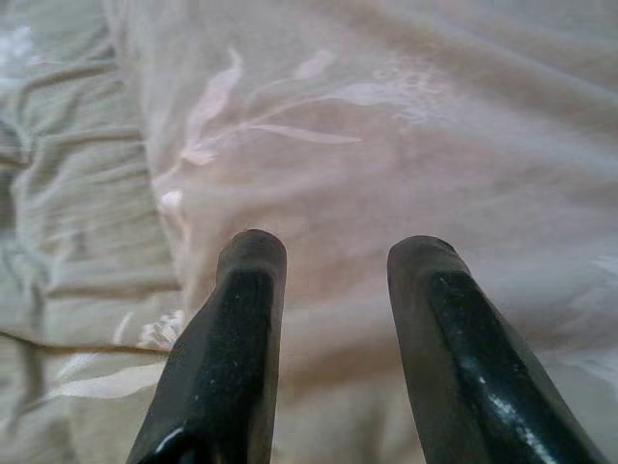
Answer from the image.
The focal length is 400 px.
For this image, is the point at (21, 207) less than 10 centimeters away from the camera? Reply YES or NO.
NO
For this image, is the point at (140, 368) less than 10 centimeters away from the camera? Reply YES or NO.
NO
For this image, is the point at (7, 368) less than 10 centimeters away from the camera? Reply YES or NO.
NO
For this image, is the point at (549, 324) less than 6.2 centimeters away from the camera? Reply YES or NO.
NO
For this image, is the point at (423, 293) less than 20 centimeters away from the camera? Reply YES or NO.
YES
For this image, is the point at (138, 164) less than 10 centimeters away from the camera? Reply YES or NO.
NO
